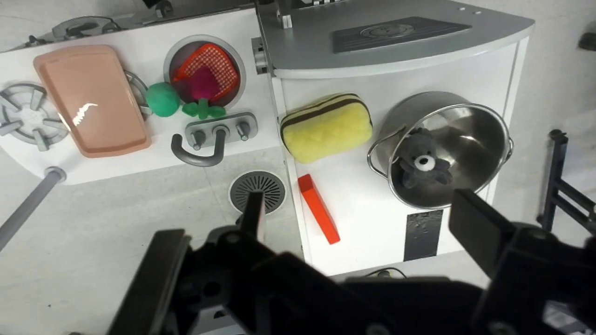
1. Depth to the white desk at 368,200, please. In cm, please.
42.8
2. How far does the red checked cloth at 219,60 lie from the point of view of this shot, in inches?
27.8
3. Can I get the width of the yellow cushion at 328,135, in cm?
5.4
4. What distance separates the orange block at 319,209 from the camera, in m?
0.387
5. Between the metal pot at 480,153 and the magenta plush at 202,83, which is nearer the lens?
metal pot
